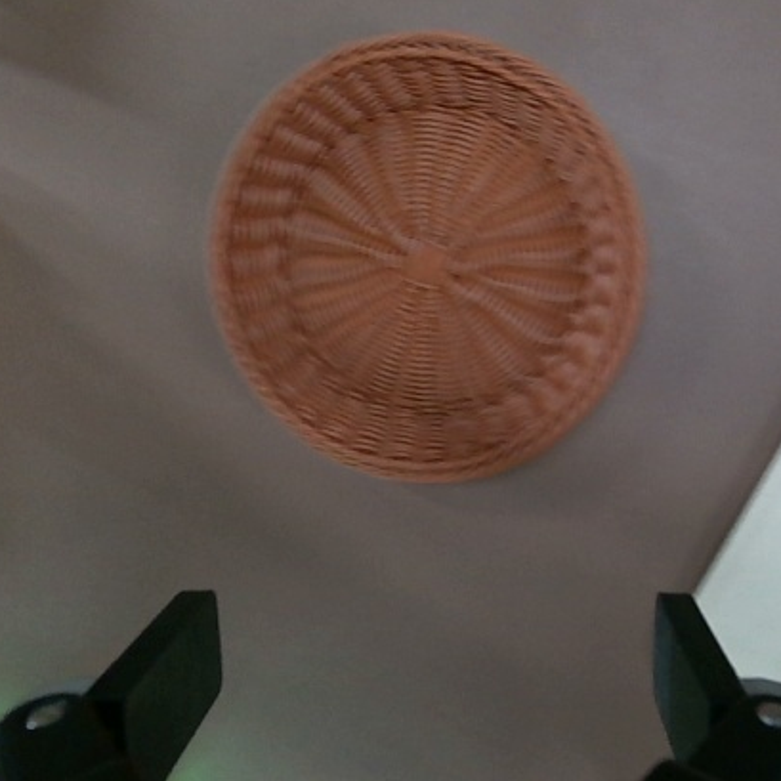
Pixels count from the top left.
| TCP delta to the reddish-brown wicker basket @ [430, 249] (cm) | 3.3 left, 7.3 up, 37.8 forward |
